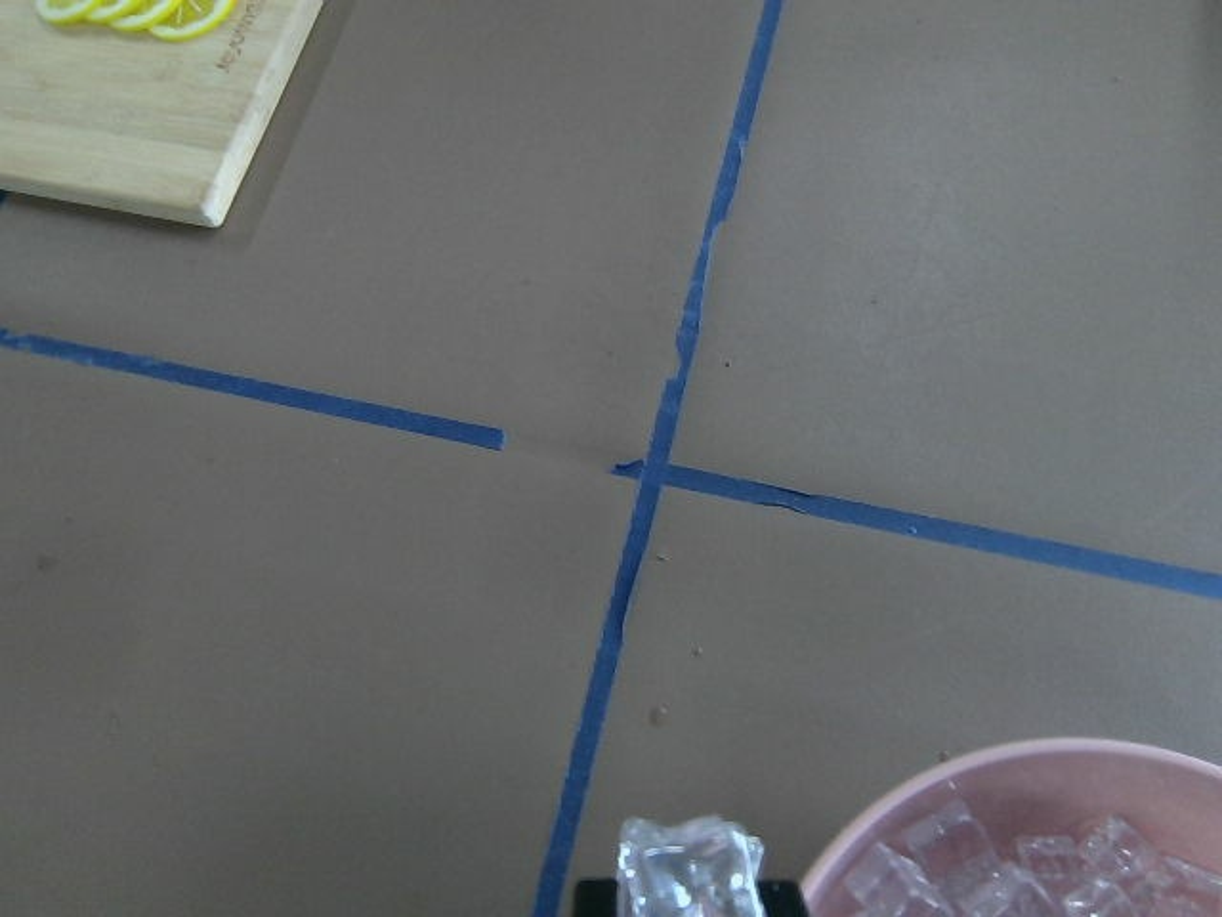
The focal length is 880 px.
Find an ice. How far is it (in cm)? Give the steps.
Pixel: (948, 841)
Edges: (925, 870), (983, 829)
Apparent size = sqrt((983 - 925)^2 + (870 - 829)^2) = 71 px
Actual size: about 2.4 cm
Distance = focal length * actual size / apparent size = 880 * 2.4 / 71 = 29.7 cm
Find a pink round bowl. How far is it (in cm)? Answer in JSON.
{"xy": [1045, 784], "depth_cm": 27.7}
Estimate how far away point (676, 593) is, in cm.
37.6
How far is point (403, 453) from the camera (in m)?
0.41
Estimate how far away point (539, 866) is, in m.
0.35
